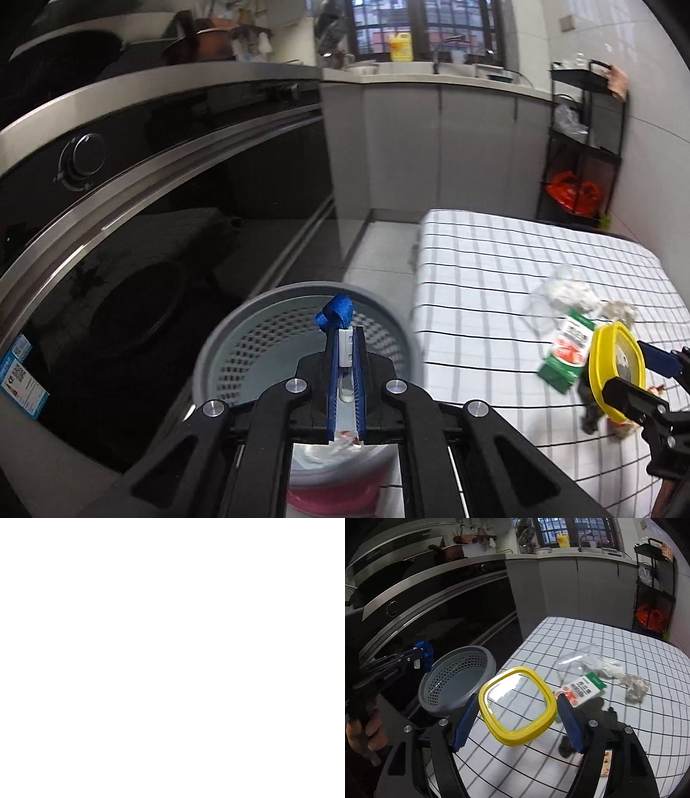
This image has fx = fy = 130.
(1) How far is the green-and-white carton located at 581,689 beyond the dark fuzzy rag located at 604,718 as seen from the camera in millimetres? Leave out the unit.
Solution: 58
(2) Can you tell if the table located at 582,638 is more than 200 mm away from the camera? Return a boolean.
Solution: True
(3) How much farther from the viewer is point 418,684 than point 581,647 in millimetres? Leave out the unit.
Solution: 66
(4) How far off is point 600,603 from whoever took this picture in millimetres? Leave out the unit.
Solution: 894
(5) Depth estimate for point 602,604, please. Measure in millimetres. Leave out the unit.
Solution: 898
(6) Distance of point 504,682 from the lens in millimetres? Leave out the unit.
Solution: 133
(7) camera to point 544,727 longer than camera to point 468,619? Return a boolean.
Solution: False
